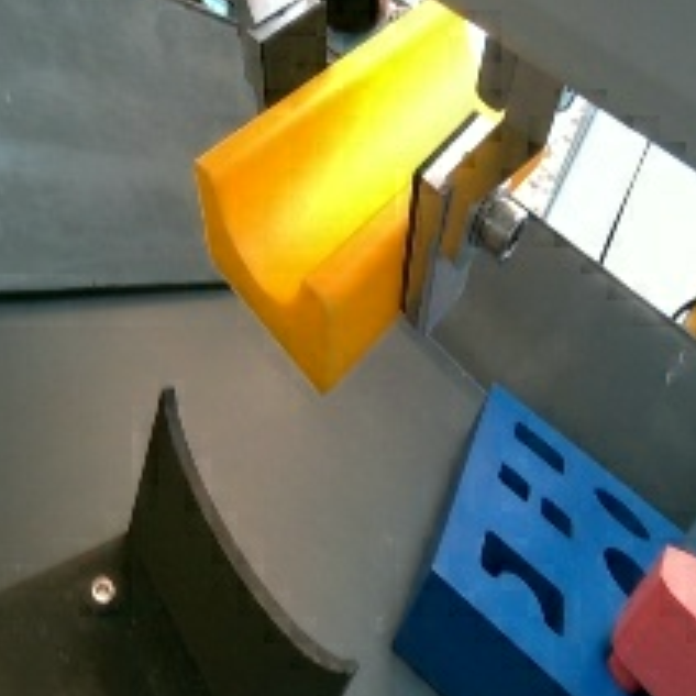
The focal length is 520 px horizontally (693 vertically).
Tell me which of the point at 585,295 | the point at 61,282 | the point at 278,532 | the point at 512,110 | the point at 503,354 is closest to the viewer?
the point at 512,110

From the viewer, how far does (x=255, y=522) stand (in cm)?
30.5

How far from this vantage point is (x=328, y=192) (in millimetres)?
126

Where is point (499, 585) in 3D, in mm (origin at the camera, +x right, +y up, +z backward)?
(82, -96, -283)

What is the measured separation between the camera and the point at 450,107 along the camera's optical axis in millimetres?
142

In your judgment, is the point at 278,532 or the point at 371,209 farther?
the point at 278,532

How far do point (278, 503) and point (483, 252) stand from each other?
1.196 ft

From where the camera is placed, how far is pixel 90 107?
387 millimetres

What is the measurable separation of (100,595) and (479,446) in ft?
0.84

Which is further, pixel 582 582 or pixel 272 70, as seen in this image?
pixel 582 582

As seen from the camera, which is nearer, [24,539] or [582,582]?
[24,539]

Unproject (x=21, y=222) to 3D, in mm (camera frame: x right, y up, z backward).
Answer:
(-221, 63, -337)

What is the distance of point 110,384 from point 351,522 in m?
0.17

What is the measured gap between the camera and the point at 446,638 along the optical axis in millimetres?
274

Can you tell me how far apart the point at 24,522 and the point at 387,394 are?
12.04 inches

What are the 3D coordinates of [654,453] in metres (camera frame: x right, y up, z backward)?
(0.292, -0.075, -0.497)

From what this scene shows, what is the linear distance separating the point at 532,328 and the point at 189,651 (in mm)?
441

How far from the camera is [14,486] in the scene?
24.9cm

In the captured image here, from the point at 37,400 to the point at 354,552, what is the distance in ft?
0.66

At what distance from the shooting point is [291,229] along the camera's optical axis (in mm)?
122

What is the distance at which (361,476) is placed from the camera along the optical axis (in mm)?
380

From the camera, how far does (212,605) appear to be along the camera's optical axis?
0.21 meters

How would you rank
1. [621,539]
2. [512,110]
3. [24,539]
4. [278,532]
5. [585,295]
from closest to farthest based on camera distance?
[512,110] → [24,539] → [278,532] → [621,539] → [585,295]
